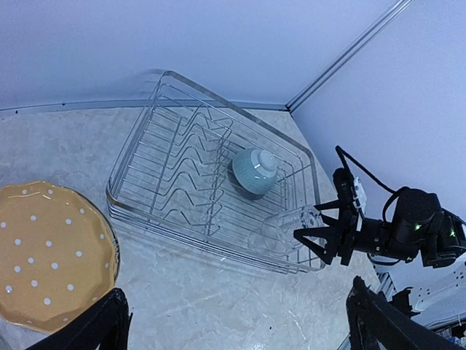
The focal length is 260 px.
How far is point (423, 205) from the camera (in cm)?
28.1
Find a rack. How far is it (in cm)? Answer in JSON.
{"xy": [172, 187], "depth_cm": 47.9}
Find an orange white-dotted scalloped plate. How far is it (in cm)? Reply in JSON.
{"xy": [60, 251], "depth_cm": 26.1}
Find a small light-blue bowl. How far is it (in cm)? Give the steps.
Location: (255, 164)
Opposite edges: (254, 149), (254, 193)
Size in pixels = 193 - 149 = 44 px
Actual size ~ 9.5 cm
Distance from the camera = focal length * actual size / size in pixels = 260 * 9.5 / 44 = 56.1 cm
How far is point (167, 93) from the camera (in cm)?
54.5
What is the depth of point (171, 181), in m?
0.486
